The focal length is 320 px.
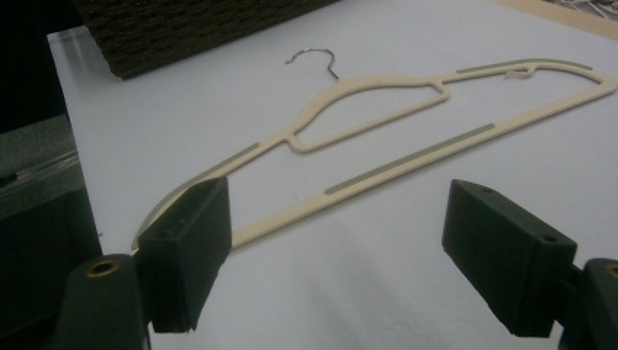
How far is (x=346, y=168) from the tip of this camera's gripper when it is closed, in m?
0.136

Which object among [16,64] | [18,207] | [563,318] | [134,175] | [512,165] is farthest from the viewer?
[18,207]

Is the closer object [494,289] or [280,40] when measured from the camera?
[494,289]

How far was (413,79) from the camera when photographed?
0.312 metres

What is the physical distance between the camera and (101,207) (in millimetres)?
241

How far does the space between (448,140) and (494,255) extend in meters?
0.195

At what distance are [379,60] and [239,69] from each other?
6.08 inches

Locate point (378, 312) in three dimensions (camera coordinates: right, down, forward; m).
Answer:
(0.039, 0.077, 0.176)

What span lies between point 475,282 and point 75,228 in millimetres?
386

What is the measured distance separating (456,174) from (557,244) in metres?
0.179

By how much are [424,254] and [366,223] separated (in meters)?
0.041

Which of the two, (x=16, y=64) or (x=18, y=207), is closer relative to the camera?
(x=16, y=64)

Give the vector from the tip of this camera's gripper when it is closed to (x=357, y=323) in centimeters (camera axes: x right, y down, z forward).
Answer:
(1.8, 7.5, 6.1)

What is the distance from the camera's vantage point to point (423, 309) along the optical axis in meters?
0.174

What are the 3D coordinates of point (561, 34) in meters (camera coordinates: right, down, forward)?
(0.278, -0.154, 0.345)

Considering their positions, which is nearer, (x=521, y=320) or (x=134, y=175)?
(x=521, y=320)

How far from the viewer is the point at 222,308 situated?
7.25 inches

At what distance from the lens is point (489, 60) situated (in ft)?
1.065

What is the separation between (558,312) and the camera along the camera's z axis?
68mm

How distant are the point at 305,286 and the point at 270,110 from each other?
0.570ft

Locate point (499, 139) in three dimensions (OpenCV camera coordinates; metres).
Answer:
(0.153, -0.029, 0.253)

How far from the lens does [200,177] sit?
25.1 centimetres

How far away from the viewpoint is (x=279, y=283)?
0.626 feet

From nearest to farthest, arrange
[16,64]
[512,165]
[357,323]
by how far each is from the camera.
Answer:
[357,323]
[512,165]
[16,64]

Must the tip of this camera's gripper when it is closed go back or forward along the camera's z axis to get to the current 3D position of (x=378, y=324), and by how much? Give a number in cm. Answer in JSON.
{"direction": "forward", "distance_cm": 5.9}

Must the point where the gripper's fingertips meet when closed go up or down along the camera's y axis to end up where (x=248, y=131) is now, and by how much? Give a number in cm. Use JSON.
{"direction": "up", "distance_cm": 4.5}

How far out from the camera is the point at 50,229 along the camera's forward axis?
338mm
